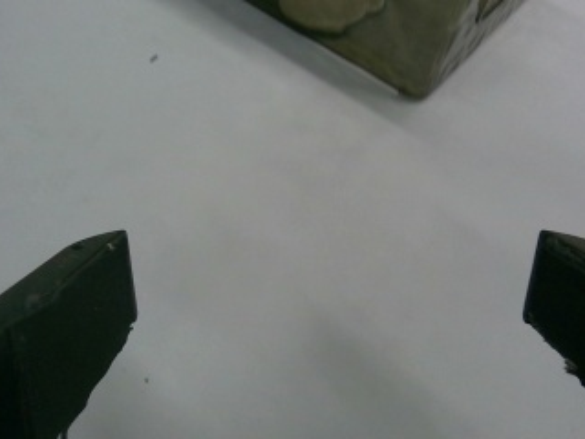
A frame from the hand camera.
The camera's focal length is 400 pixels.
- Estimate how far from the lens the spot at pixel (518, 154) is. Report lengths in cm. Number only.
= 20.2
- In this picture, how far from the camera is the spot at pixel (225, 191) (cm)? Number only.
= 18.8
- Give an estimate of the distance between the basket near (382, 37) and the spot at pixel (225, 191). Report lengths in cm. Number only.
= 11.1
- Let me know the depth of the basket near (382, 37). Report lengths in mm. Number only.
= 200
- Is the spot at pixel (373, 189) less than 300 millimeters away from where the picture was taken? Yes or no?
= yes
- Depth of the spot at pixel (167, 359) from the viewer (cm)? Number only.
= 15.1
